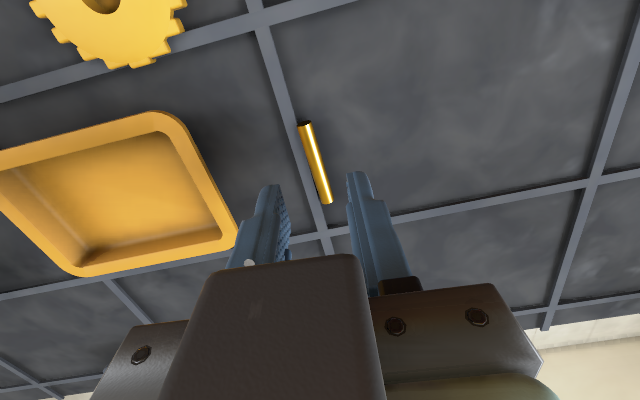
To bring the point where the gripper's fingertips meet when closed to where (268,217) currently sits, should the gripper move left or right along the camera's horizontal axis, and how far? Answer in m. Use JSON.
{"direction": "left", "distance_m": 0.021}

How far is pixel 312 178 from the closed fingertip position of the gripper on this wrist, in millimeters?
46

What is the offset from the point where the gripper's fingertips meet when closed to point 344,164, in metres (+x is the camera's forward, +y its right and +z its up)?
(0.043, 0.019, 0.025)

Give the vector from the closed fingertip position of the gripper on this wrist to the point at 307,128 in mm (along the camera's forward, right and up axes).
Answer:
(19, -6, 44)

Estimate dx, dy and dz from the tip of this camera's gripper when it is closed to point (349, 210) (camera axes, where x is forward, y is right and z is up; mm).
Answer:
(-36, 14, -5)

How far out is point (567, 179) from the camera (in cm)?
21.1

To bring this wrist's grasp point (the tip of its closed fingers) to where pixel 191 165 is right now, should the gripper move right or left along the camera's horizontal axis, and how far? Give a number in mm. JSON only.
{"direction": "left", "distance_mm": 77}

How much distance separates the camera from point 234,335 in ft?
0.146

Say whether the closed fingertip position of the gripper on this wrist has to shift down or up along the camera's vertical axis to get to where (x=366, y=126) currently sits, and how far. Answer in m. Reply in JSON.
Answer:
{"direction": "up", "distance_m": 0.048}

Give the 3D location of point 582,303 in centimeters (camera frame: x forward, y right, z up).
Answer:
(28.3, 25.9, -10.2)

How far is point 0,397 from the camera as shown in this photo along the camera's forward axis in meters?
0.382

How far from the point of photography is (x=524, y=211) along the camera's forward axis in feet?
0.743

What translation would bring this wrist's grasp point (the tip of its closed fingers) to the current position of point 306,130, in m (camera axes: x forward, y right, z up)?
(0.019, -0.007, 0.043)

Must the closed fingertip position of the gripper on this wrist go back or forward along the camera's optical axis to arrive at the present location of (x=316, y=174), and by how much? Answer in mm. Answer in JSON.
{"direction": "forward", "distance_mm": 37}

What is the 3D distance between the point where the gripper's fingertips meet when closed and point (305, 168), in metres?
0.045

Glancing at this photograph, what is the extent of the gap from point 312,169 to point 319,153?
0.012m

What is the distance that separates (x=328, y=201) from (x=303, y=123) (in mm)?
58

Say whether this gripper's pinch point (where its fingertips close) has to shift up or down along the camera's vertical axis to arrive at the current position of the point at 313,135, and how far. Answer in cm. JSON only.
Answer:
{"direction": "up", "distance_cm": 4.1}

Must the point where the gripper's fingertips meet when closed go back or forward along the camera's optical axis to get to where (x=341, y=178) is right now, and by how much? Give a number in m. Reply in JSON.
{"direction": "forward", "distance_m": 0.050}
